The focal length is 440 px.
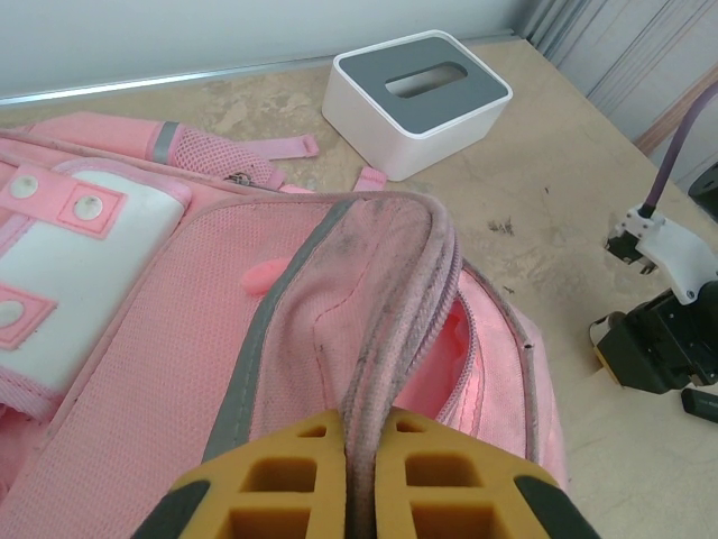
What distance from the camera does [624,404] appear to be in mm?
381

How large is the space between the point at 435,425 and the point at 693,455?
42.2 centimetres

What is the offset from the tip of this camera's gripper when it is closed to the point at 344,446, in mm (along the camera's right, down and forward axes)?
(-4, -5, -19)

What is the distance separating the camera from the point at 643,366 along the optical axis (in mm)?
319

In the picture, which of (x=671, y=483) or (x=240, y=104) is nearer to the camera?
(x=671, y=483)

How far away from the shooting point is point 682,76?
60.1cm

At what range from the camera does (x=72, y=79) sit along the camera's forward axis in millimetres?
445

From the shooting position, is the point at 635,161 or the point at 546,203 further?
the point at 635,161

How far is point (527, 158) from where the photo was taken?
0.528 meters

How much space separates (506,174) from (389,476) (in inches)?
19.17

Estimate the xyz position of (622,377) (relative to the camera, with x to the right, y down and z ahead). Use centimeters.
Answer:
(21.2, 8.6, 34.6)

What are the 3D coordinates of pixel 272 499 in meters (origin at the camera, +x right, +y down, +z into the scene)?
(-0.011, 0.032, 0.060)

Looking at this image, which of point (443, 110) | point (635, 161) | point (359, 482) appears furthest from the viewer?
point (635, 161)

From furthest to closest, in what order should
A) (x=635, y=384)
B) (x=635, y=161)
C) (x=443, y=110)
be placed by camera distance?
(x=635, y=161), (x=443, y=110), (x=635, y=384)

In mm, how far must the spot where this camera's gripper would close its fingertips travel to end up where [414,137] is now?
340

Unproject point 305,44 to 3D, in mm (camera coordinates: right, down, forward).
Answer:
(-64, -293, 570)

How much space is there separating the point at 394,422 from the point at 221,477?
3.2 centimetres

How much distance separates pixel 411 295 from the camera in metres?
0.083

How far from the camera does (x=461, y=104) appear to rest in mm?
439

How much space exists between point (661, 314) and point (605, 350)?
5.8cm

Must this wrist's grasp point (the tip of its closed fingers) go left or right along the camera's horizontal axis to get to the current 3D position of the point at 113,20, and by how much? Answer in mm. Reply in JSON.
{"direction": "left", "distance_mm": 233}

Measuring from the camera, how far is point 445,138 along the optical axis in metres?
0.431

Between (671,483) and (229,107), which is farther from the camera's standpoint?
(229,107)

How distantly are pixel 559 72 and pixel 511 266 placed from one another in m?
0.417

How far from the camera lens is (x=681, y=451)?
0.372 m

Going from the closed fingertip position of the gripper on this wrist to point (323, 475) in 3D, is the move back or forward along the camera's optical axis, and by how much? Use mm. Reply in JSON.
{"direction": "back", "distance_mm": 28}

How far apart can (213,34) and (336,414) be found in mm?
519
